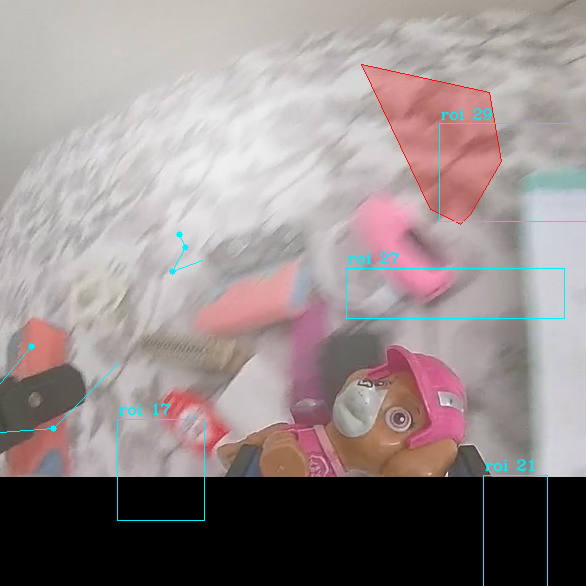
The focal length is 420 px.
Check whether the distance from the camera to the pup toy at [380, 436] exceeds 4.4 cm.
Yep.
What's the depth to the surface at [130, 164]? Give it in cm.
Around 49.2 cm.
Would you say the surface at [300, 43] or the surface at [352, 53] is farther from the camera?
The surface at [300, 43].
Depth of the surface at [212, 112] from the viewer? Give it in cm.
Around 46.9 cm.
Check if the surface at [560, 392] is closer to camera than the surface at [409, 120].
Yep.
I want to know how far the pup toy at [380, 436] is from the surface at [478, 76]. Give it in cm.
Around 32.6 cm.
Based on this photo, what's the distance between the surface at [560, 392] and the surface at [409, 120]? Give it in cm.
Around 23.2 cm.
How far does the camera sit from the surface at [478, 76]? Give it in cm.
Around 32.0 cm.
